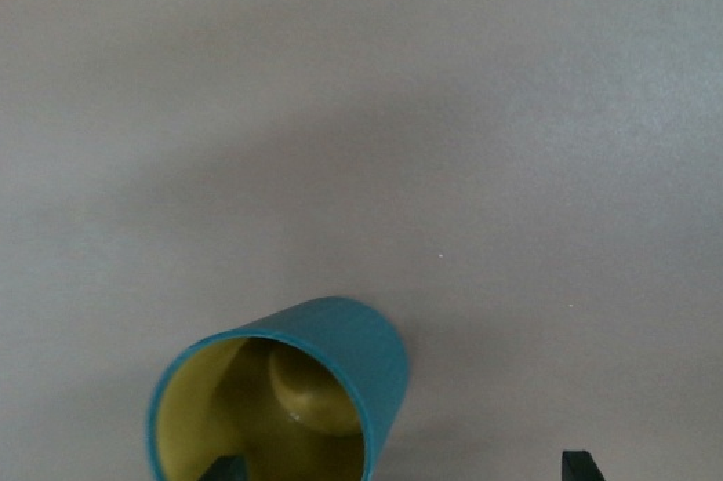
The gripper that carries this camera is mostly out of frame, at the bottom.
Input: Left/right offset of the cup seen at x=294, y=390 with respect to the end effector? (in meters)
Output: left 0.060m
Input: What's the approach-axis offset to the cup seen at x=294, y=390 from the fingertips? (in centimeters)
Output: 9.8cm
